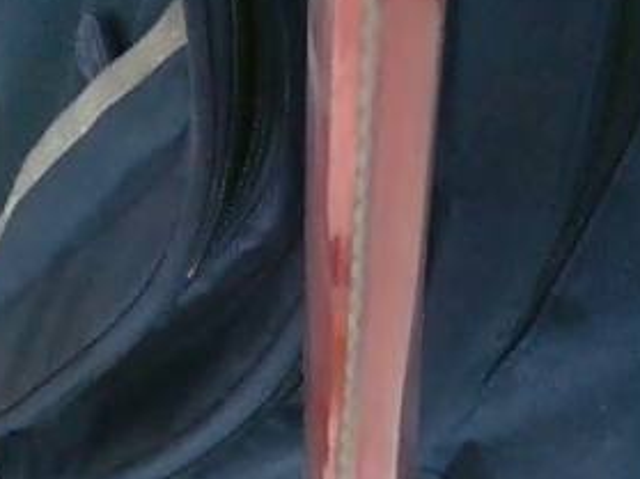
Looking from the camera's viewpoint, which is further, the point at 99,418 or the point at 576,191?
the point at 99,418

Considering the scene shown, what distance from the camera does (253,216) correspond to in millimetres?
188

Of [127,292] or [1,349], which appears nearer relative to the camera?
[127,292]

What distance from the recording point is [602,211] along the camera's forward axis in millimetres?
197

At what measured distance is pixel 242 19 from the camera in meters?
0.176

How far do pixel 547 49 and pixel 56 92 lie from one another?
0.416 feet

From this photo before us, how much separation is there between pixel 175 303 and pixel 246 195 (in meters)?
0.040

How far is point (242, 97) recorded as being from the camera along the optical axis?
0.177 metres

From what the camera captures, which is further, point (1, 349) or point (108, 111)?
point (1, 349)

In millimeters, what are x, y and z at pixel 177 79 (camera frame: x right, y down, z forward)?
(-28, -32, 181)

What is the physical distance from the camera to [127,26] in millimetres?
203

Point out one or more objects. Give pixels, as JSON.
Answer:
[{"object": "red flat packet", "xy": [368, 166]}]

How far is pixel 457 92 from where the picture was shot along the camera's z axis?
189 millimetres

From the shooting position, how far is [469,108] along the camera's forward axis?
189mm

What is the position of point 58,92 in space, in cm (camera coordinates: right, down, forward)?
(-6.8, -3.8, 23.7)

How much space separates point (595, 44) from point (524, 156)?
0.091 ft

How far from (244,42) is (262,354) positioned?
0.065 meters

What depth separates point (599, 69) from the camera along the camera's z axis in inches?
7.45
